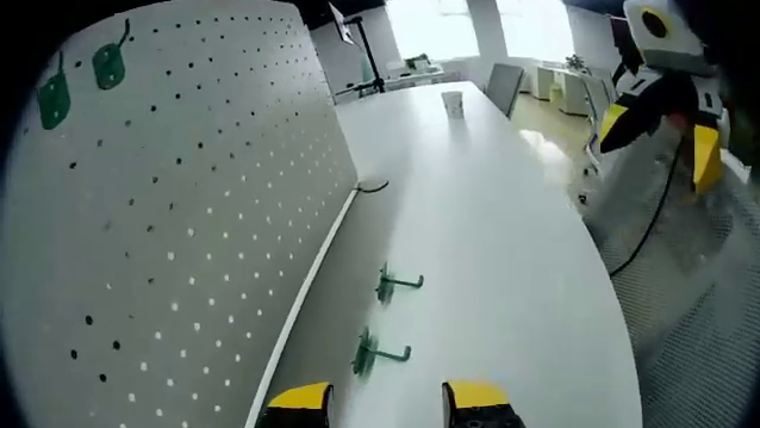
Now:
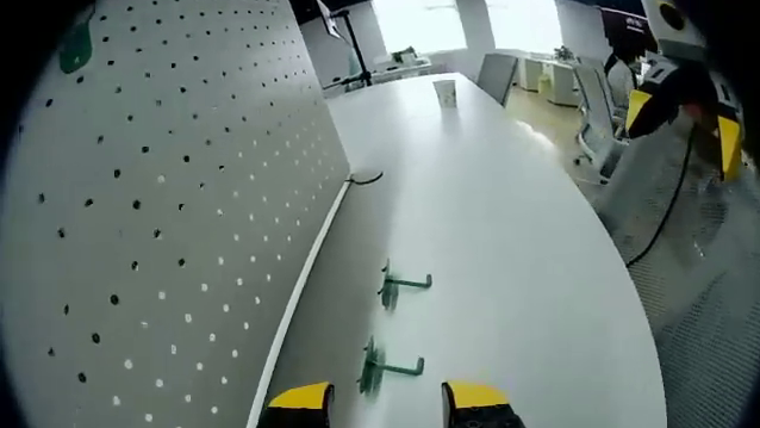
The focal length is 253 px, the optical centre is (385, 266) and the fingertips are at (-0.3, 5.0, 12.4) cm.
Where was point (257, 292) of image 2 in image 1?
[260, 305]
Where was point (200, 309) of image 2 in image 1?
[208, 318]
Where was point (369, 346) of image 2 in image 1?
[364, 334]
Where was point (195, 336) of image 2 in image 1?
[203, 342]
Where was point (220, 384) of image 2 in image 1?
[224, 386]
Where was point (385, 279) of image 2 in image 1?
[381, 278]
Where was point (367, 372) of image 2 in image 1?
[361, 356]
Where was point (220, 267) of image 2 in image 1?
[227, 282]
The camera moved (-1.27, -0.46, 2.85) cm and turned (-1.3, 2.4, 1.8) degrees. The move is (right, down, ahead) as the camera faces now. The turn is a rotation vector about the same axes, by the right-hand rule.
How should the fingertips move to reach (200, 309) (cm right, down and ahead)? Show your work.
Same point in image 1: (208, 318)
Lens distortion: too large to triangulate
Depth ≈ 13.9 cm
Right of the camera ≈ -12.8 cm
Down from the camera ≈ 3.0 cm
From the fingertips = (right, down, depth) - fingertips = (-12.8, 3.0, 13.9) - (-0.3, 5.0, 12.4) = (-12.5, -2.0, 1.5) cm
Would closing now pinch that exact spot? no
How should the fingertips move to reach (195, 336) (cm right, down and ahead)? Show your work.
Same point in image 1: (203, 342)
Lens distortion: too large to triangulate
Depth ≈ 13.1 cm
Right of the camera ≈ -12.8 cm
Down from the camera ≈ 4.8 cm
From the fingertips = (right, down, depth) - fingertips = (-12.8, 4.8, 13.1) - (-0.3, 5.0, 12.4) = (-12.5, -0.2, 0.7) cm
Would closing now pinch that exact spot? no
